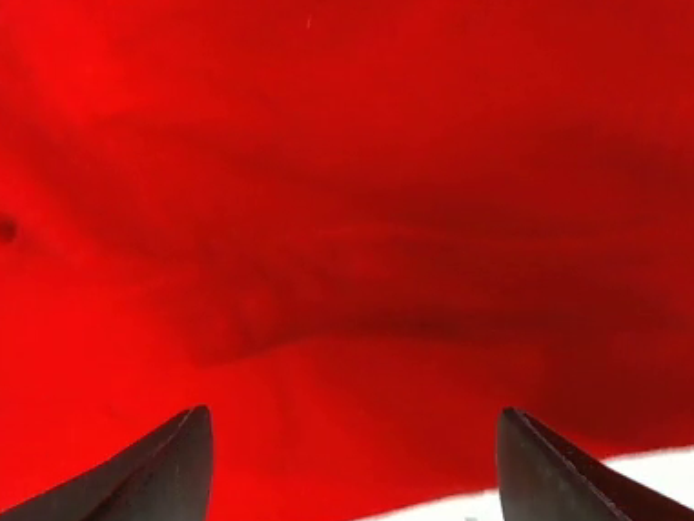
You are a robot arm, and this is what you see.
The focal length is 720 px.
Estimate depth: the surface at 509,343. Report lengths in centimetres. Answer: 15.9
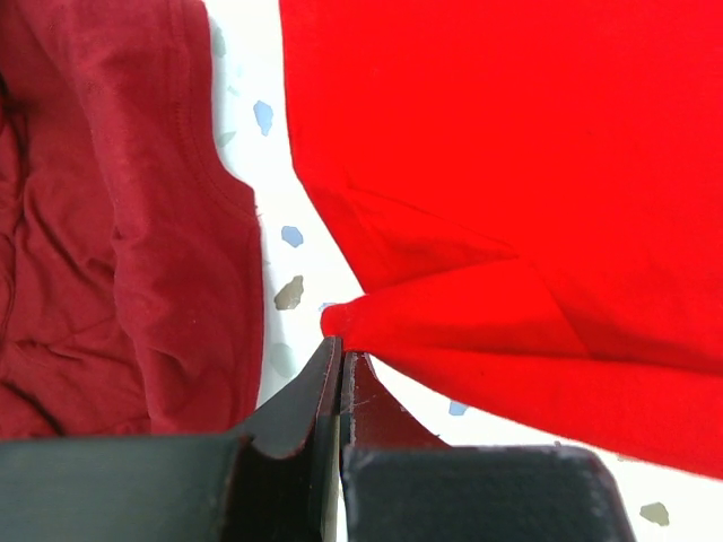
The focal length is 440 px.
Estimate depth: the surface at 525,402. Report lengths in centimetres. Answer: 25.4
